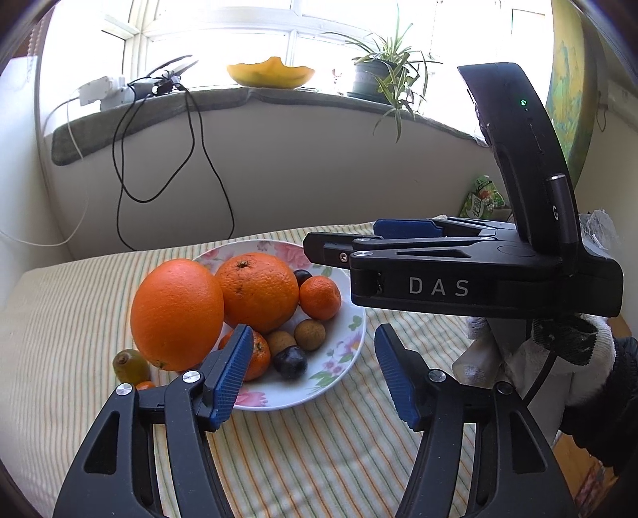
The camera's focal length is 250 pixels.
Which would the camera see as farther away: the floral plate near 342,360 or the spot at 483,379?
the floral plate near 342,360

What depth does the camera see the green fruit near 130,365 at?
138 mm

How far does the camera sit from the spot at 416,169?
575 mm

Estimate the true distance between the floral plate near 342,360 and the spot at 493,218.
775 mm

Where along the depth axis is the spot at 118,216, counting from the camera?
375 mm

